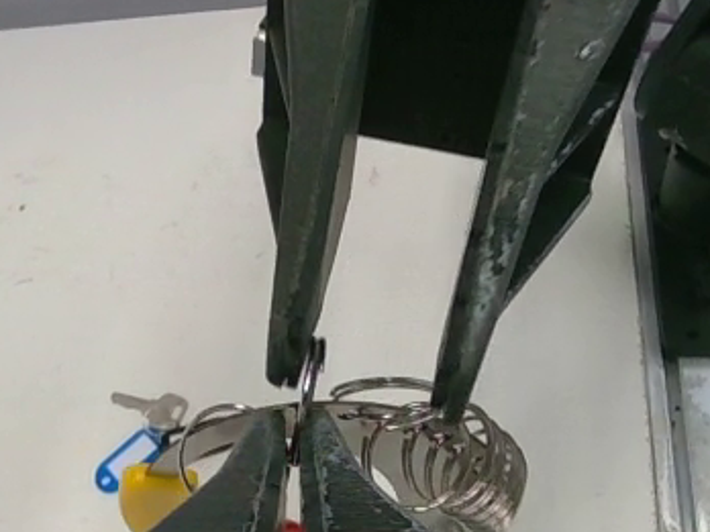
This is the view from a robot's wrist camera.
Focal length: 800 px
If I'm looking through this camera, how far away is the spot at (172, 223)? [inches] I'd estimate 22.6 in.
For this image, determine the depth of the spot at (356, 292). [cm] Roughly 51.8 cm.
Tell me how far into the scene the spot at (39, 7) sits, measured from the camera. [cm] 80.3 cm or so.
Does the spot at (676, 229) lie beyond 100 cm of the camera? no
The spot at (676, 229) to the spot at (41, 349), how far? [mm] About 412 mm, straight-line.
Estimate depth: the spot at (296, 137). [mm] The depth is 128 mm.
